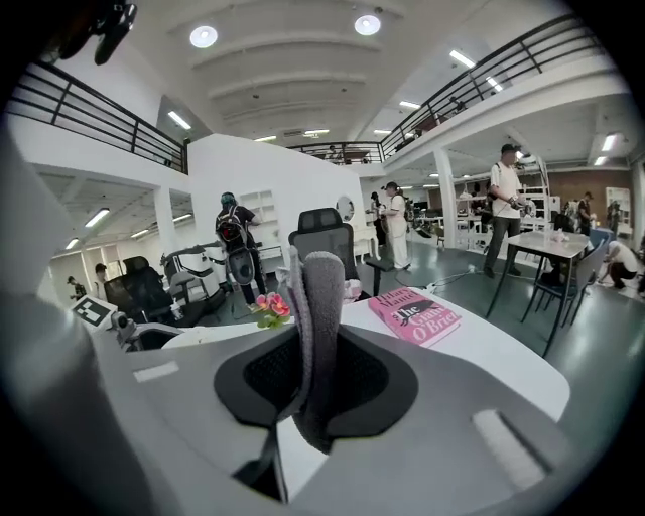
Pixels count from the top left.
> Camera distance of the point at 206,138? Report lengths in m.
2.635 m.
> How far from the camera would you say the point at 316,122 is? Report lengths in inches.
233.9 in.
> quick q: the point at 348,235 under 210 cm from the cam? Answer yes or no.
Yes.
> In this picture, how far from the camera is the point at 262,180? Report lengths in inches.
117.4 in.
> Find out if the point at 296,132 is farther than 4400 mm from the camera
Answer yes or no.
Yes.
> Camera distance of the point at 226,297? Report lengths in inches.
100.0 in.
